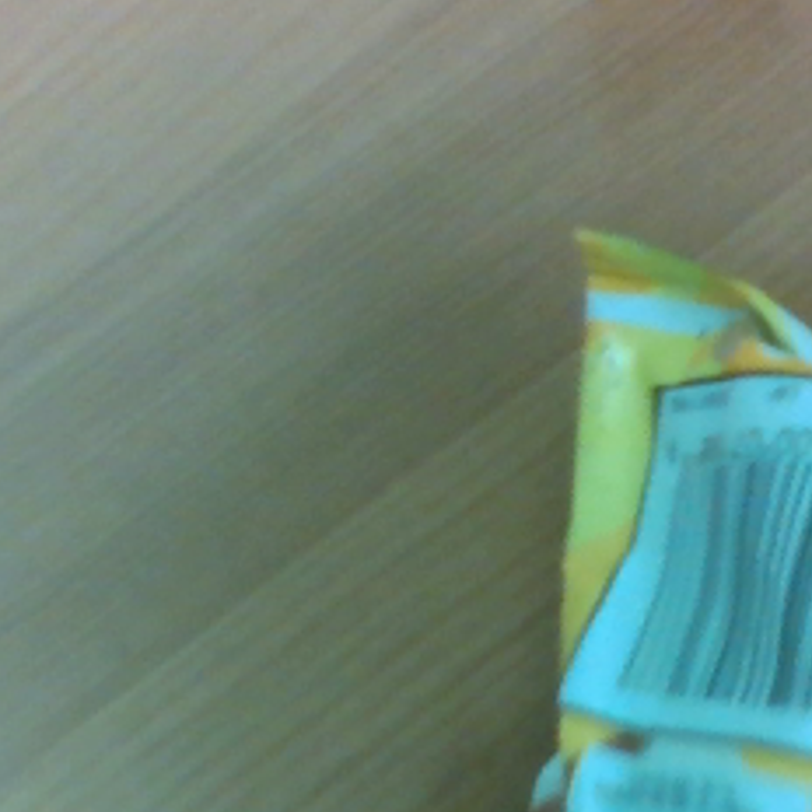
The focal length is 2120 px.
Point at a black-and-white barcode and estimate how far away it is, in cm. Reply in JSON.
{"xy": [771, 533], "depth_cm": 16.5}
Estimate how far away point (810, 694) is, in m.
0.161
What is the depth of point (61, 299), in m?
0.217
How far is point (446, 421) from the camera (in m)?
0.221
